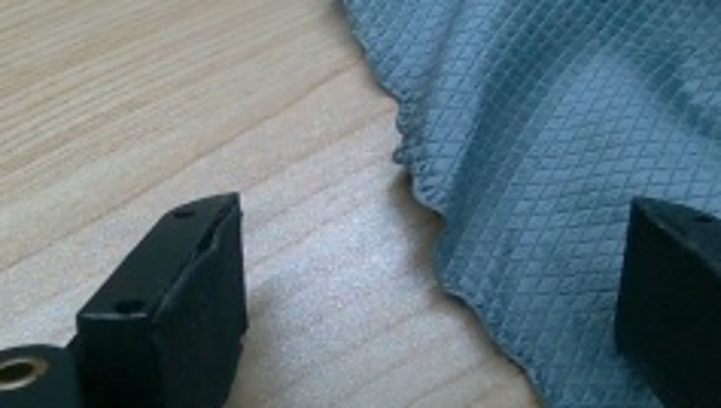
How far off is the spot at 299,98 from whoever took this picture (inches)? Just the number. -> 5.2
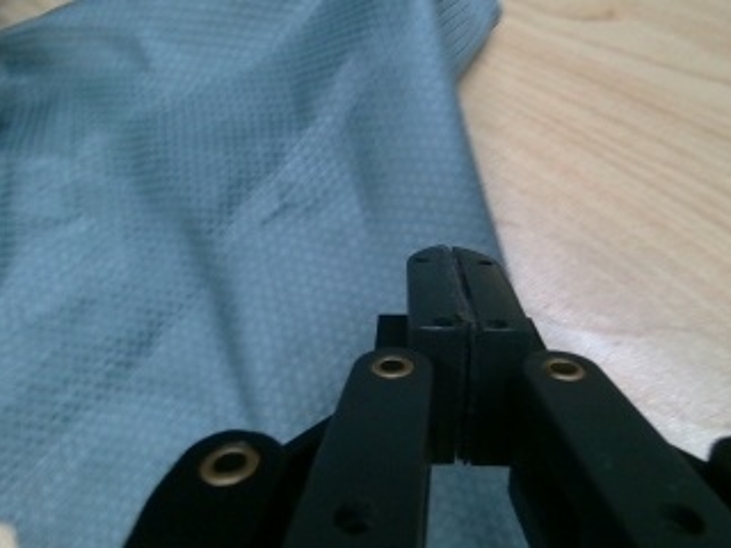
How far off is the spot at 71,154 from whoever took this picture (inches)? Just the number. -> 6.7
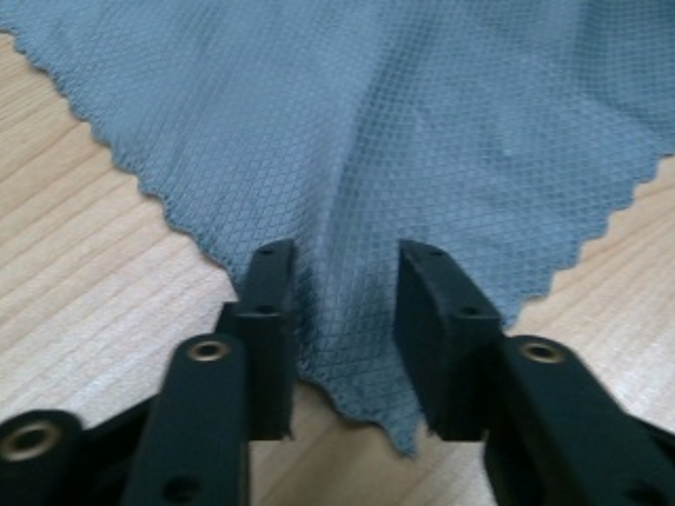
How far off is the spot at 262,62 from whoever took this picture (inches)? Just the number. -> 5.9
